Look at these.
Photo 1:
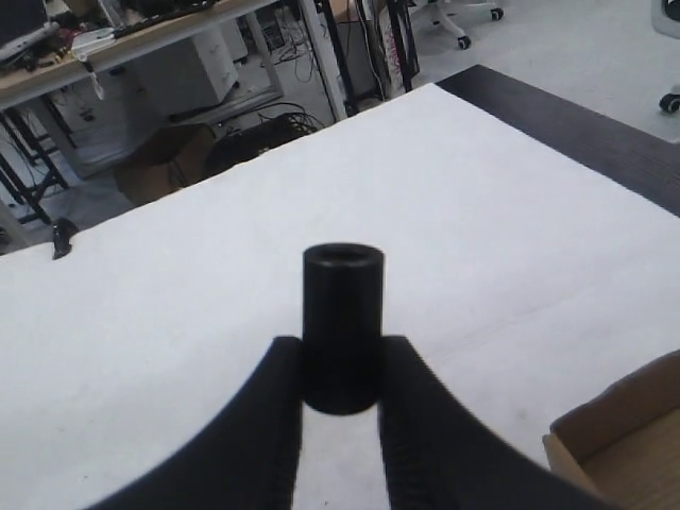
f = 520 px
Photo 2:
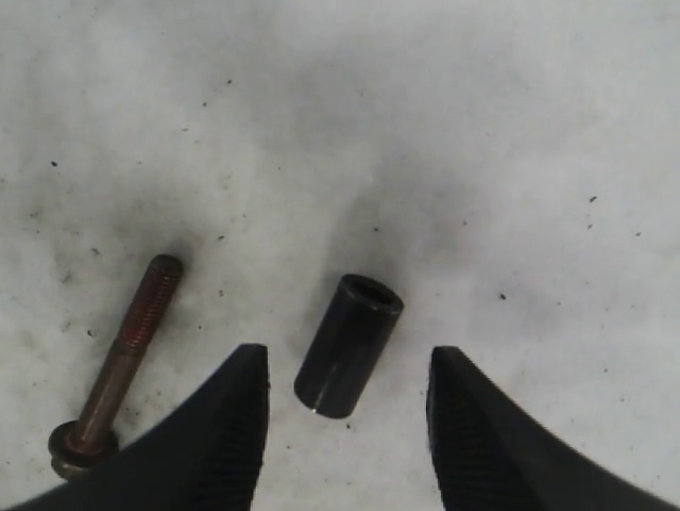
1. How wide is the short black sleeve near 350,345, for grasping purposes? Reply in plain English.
To fit around the short black sleeve near 350,345, the fingers should spread 1.7 centimetres.
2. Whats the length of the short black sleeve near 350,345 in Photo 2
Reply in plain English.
At its longest, the short black sleeve near 350,345 in Photo 2 measures roughly 3.7 centimetres.
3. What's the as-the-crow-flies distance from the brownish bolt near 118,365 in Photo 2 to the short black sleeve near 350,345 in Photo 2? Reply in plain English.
The 3D distance between the brownish bolt near 118,365 in Photo 2 and the short black sleeve near 350,345 in Photo 2 comes to 7.2 centimetres.
